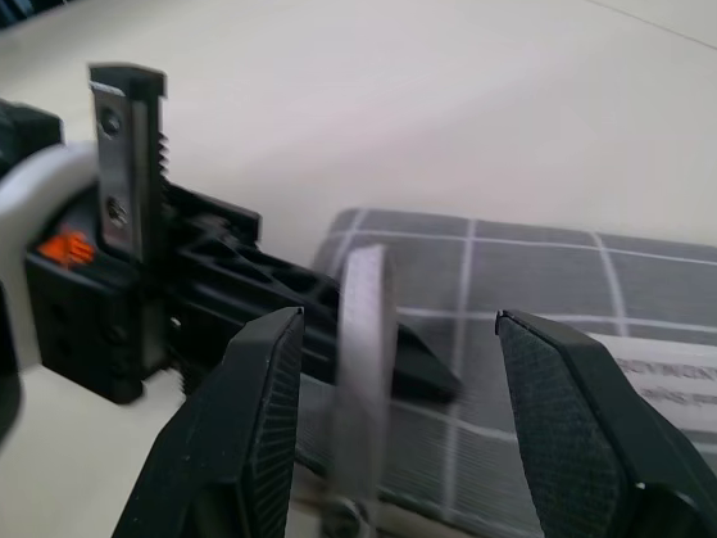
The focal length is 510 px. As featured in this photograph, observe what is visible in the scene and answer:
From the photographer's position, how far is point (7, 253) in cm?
10.8

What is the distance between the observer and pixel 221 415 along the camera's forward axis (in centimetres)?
6.6

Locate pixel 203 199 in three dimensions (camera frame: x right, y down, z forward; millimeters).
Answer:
(-42, -19, 135)

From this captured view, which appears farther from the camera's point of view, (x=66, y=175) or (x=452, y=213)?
(x=452, y=213)

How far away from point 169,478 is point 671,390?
114 mm

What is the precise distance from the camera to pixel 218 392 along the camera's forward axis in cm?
7.0

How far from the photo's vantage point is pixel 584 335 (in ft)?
0.272

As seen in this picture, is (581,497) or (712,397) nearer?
(581,497)

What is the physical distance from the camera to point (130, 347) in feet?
0.370

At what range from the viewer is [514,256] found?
159mm

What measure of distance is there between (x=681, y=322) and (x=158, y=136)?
13.8 centimetres

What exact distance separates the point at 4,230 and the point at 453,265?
11.7 centimetres

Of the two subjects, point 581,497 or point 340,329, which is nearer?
point 581,497

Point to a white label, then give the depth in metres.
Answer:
(700, 375), 0.122 metres

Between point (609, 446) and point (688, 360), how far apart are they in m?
0.083

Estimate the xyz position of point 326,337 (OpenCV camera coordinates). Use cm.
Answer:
(-0.7, 1.5, 11.2)

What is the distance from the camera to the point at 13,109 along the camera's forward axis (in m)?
0.126

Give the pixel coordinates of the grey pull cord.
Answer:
(363,362)

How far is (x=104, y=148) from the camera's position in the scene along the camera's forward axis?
101mm
